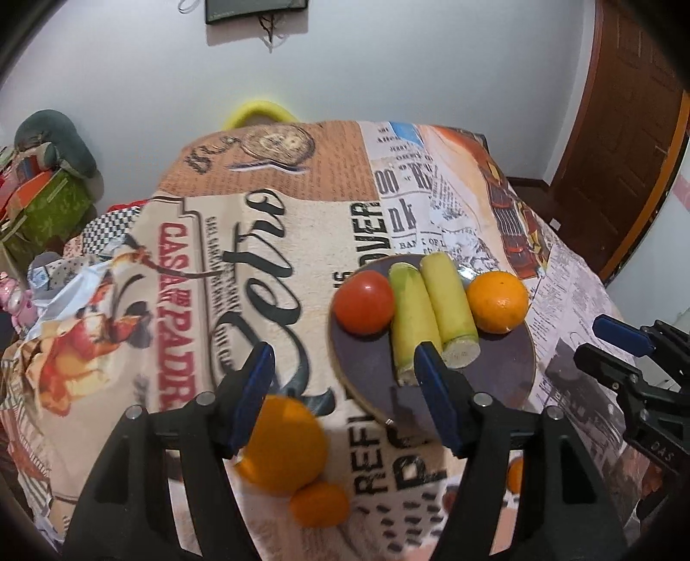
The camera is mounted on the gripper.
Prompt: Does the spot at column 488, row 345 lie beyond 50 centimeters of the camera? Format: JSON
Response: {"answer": false}

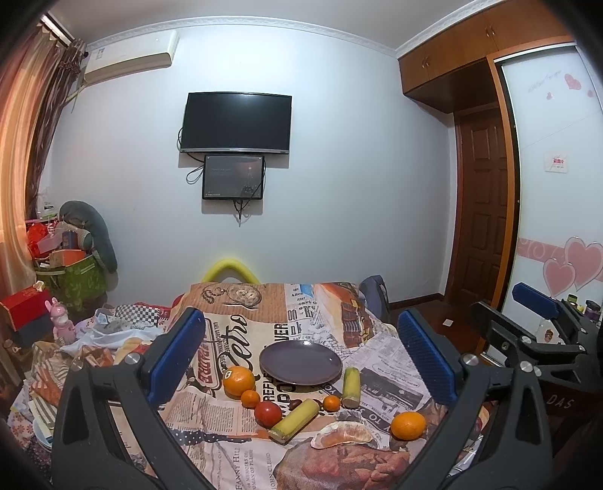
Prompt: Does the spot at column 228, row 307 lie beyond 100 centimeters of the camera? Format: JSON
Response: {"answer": false}

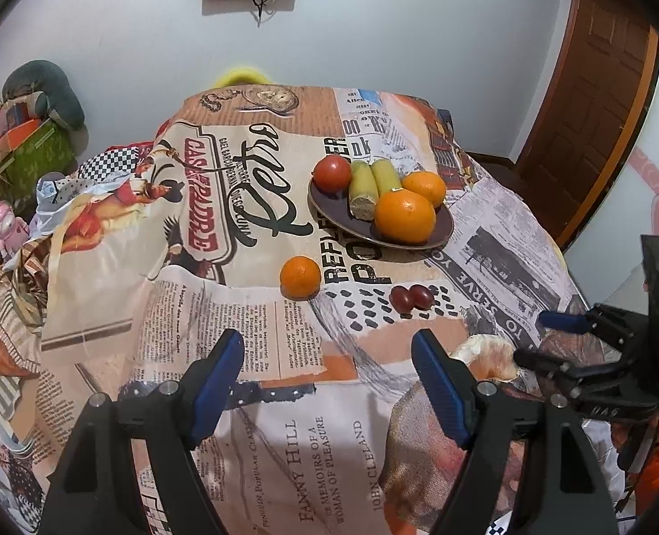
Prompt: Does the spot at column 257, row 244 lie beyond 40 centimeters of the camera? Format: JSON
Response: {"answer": false}

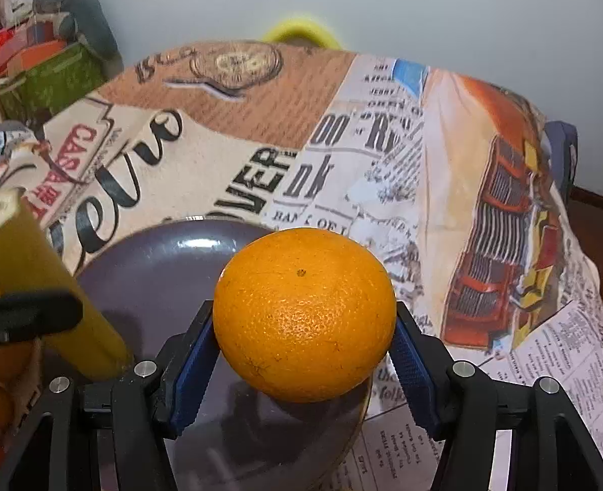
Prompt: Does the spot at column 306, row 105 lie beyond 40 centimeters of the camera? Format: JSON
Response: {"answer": false}

